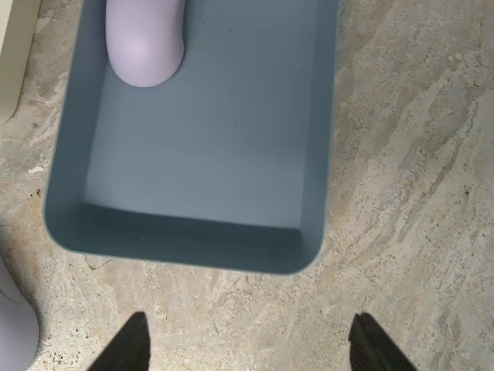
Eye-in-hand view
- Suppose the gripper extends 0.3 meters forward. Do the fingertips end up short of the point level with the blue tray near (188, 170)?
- No.
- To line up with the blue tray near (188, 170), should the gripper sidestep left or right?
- Left.
